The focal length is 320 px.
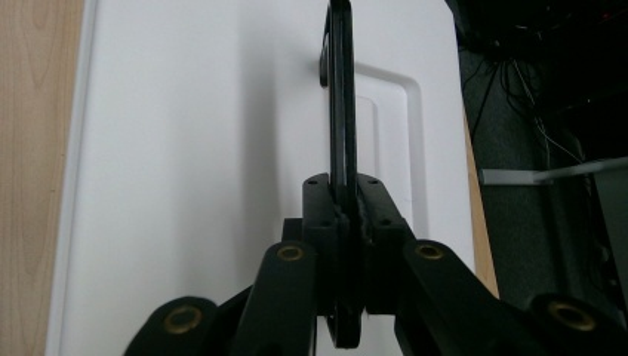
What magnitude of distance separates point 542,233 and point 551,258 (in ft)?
0.412

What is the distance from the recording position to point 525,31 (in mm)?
1463

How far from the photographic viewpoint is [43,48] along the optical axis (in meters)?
0.255

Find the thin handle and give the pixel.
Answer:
[341,89]

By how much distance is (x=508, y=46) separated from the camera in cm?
146.3

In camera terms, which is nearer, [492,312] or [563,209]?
[492,312]

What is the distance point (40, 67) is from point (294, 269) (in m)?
0.300

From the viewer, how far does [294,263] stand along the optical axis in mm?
68

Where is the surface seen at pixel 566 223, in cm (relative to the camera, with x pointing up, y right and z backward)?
(-22.7, 126.4, -159.4)

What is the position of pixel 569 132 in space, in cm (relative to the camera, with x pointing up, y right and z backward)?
(23.4, 133.3, -166.3)

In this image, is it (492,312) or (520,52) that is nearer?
(492,312)

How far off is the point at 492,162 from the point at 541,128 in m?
0.432

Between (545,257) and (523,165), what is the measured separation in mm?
436

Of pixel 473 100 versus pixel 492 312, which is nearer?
pixel 492 312

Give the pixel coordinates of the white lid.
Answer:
(185, 149)

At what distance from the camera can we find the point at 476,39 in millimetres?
1427

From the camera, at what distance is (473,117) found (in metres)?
1.416

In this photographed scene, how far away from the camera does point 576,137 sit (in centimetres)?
163.3

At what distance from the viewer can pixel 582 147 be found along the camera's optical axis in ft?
5.291
